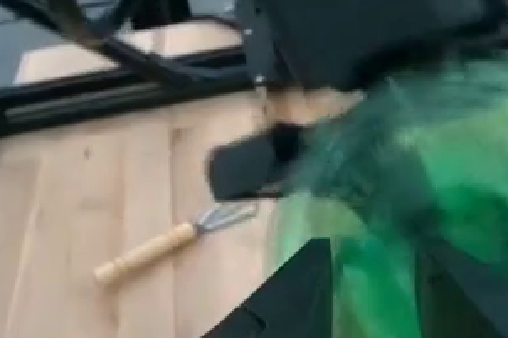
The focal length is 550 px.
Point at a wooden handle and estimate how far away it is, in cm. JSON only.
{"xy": [182, 236], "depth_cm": 48.8}
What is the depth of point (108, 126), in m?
0.62
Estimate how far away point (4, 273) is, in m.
0.49
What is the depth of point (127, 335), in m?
0.43
